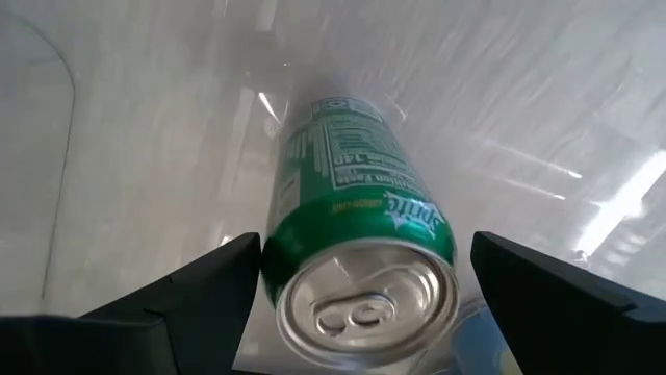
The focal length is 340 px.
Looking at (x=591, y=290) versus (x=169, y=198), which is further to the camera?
(x=169, y=198)

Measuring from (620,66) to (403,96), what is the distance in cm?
13.1

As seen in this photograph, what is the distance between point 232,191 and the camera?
0.214 meters

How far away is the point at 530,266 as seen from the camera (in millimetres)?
78

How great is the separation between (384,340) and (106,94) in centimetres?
18.4

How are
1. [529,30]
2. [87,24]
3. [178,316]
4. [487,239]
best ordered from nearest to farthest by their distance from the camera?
[178,316] < [487,239] < [87,24] < [529,30]

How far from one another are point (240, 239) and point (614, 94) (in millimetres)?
238

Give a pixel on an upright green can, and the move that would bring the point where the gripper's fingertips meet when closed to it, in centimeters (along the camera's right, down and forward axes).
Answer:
[358,281], offset (-0.5, 0.7, -1.5)

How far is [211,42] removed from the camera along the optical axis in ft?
0.561

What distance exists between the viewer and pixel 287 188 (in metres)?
0.113

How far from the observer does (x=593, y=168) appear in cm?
23.2

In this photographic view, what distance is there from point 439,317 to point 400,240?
1.28 inches

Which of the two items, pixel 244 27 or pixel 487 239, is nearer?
pixel 487 239

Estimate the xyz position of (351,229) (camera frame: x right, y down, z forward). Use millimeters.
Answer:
(3, 11, 87)

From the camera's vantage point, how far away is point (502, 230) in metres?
0.253

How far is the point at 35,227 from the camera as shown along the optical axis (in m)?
0.213

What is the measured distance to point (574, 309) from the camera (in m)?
0.066

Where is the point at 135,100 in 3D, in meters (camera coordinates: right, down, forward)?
(-0.110, -0.048, 0.181)
